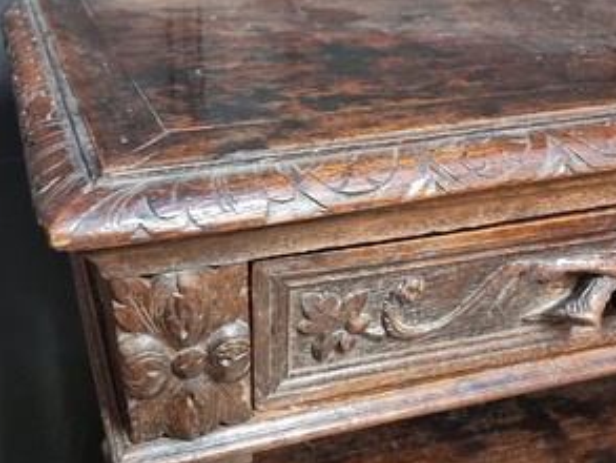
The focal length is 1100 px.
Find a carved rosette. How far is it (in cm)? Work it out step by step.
Pixel: (183, 350)
Opposite edges: (181, 438), (186, 272)
Span in pixels = √((186 − 181)² + (438 − 272)²) = 166 px
Actual span ≈ 11.9 cm
Distance = focal length × actual span ÷ span in pixels = 1100 × 11.9 ÷ 166 = 78.9 cm
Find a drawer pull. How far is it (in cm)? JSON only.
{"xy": [585, 302], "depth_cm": 88.4}
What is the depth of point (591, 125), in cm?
80.8
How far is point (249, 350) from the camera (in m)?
0.807
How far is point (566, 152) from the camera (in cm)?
79.3
